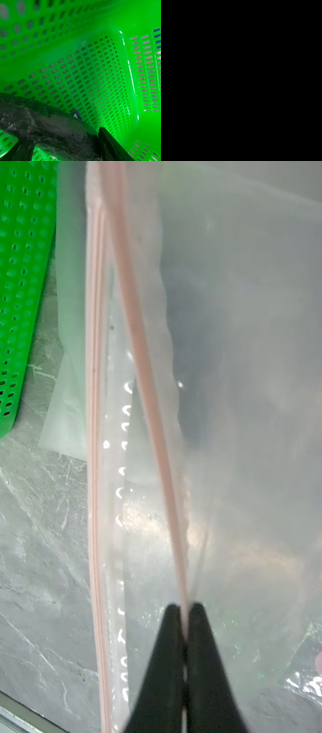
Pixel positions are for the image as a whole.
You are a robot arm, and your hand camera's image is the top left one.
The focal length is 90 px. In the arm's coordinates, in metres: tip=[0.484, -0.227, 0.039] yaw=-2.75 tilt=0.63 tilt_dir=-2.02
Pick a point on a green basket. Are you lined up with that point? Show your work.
Green basket: at (83, 69)
Going straight down, the gripper lands at: (61, 123)
Error right in the image: about 0.032 m
Error up in the image: about 0.062 m
Image right, in the arm's axes = (cos(yaw), sin(yaw)) = (cos(-2.75), sin(-2.75)) = (-0.924, -0.382)
Image up, in the arm's axes = (-sin(yaw), cos(yaw)) = (0.382, -0.924)
Move = error right * image right + error up * image up = 0.032 * (-0.924, -0.382) + 0.062 * (0.382, -0.924) = (-0.006, -0.070) m
Target = tip + move = (0.484, -0.227) + (-0.006, -0.070) = (0.478, -0.297) m
Length of the move = sqrt((-0.006)^2 + (-0.070)^2) = 0.070 m
Lined up (within 0.02 m)? 0.070 >= 0.02, so no
